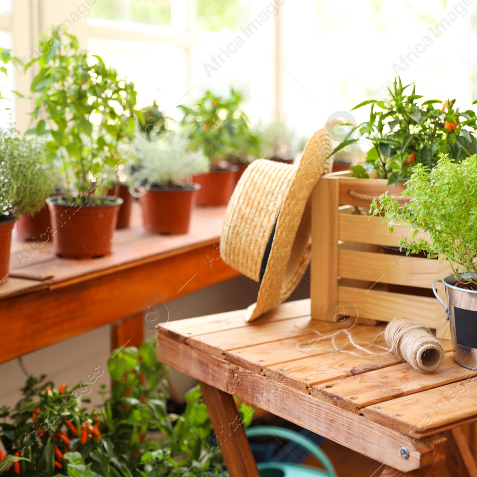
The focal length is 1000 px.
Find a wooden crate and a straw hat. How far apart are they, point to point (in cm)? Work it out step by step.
Wooden crate: pixel (366, 260), depth ~ 158.5 cm
Straw hat: pixel (275, 223), depth ~ 158.6 cm
Difference across the image ~ 15.7 cm
Depth difference = 158.6 - 158.5 = 0.1 cm
Distance = sqrt(difference across the image**2 + depth difference**2) = sqrt(15.7**2 + 0.1**2) = 15.7 cm
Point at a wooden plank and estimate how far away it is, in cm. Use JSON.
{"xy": [296, 407], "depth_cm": 136.8}
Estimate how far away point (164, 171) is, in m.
2.236
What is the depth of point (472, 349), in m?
1.381
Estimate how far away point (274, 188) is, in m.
1.599
